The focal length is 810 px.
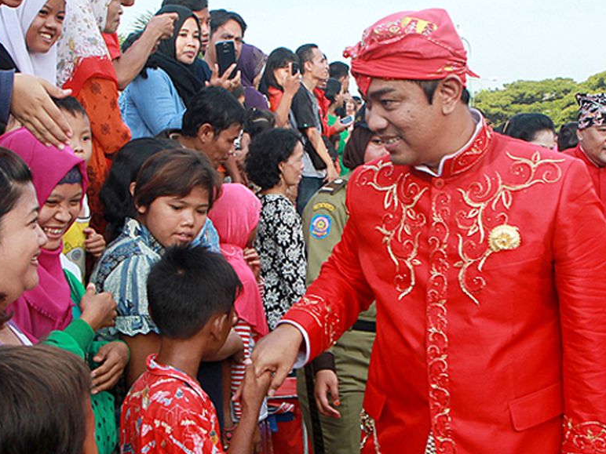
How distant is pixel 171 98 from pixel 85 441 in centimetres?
352

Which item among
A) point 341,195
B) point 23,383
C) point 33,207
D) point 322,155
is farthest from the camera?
point 322,155

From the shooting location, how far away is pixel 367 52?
2535 millimetres

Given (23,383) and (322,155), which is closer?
(23,383)

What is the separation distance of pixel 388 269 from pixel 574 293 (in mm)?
603

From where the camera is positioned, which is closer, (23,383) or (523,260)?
(23,383)

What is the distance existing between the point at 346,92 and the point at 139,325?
9.21 m

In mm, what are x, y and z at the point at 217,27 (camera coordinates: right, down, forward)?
(-779, -1810, 7349)

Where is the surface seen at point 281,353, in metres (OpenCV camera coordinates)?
(-0.07, 0.41, 2.62)

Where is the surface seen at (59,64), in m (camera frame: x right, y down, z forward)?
(-1.34, -0.89, 4.48)

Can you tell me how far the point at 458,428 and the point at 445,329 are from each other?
0.30 m

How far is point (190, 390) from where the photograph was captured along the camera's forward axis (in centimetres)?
281

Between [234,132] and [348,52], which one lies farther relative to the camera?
[234,132]

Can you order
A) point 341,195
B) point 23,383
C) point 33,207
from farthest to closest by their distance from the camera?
point 341,195
point 33,207
point 23,383

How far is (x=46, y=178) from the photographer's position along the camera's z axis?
3.03 metres

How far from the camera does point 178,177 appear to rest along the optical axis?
11.5ft

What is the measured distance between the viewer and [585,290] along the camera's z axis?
2372 millimetres

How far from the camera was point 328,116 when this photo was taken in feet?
36.6

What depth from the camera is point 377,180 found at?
2.77 meters

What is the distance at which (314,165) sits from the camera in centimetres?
768

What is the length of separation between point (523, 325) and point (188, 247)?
4.45 ft

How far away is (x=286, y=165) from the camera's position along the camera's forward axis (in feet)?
16.1

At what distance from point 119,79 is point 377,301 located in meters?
2.66
